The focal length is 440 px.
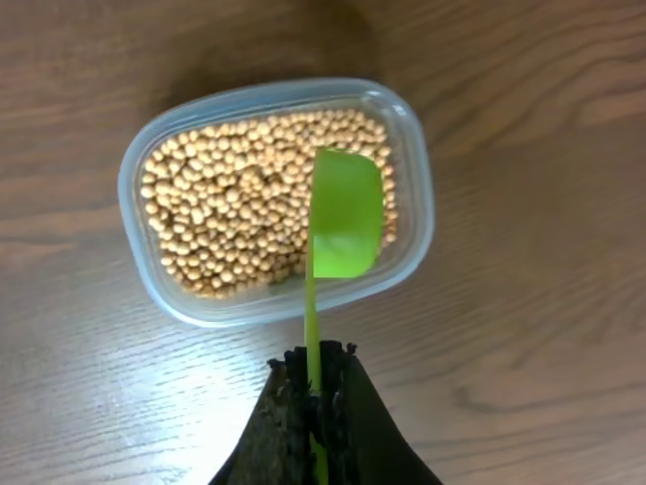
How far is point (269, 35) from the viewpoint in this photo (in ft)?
0.909

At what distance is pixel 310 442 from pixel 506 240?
305mm

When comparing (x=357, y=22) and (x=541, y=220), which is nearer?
(x=357, y=22)

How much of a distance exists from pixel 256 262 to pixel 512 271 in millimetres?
205

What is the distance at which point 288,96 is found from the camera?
0.721ft

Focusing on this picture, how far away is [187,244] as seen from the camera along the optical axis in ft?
0.773

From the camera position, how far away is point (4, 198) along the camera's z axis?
264mm

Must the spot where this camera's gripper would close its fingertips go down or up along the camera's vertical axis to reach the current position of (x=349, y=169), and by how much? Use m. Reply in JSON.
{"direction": "up", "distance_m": 0.057}

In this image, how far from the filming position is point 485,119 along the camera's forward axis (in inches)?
12.41

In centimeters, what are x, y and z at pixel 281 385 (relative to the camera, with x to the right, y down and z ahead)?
(-0.8, 2.8, 8.6)

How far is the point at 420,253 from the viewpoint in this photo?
24.3 centimetres

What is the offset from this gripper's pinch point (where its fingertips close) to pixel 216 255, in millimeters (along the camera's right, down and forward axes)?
(-56, -27, 149)

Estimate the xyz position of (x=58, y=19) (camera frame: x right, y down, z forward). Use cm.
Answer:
(-15.8, -13.3, 25.2)

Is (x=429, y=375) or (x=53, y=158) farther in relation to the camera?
(x=429, y=375)

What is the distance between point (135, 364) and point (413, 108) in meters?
0.263

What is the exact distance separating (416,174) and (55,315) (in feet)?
0.816

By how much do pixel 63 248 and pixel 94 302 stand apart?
41mm

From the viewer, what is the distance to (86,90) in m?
0.262

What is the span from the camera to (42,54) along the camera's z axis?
0.254m

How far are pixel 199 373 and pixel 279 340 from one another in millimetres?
62

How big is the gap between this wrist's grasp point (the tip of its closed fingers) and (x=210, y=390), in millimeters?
244

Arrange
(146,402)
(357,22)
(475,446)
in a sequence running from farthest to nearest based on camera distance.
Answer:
(475,446)
(146,402)
(357,22)

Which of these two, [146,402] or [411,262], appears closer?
[411,262]

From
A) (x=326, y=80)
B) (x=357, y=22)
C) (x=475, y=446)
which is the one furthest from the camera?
(x=475, y=446)

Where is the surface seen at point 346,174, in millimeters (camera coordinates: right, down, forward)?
(7, -21, 136)

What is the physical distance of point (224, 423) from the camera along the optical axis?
12.65 inches

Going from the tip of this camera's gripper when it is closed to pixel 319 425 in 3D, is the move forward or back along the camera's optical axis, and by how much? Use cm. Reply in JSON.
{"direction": "back", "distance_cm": 2.3}
